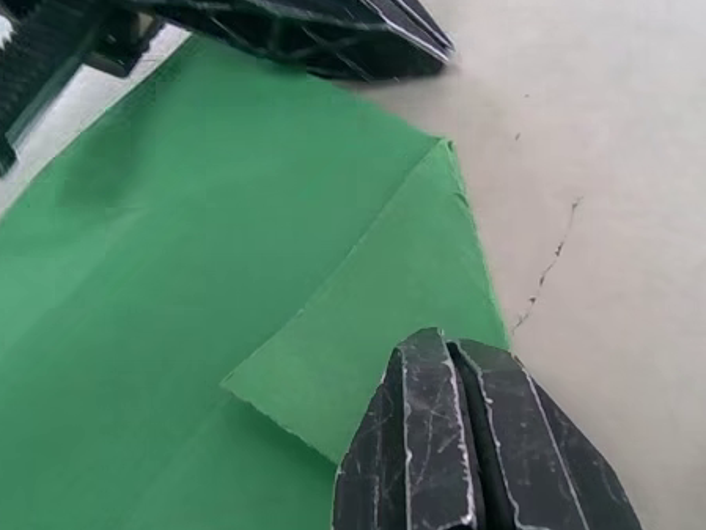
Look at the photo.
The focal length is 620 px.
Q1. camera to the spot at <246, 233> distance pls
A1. 0.133 m, roughly.

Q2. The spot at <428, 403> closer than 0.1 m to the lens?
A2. yes

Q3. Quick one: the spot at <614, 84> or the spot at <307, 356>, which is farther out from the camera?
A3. It would be the spot at <614, 84>.

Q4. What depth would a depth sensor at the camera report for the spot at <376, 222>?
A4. About 0.125 m from the camera.

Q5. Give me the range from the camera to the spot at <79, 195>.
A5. I'd estimate 0.163 m.

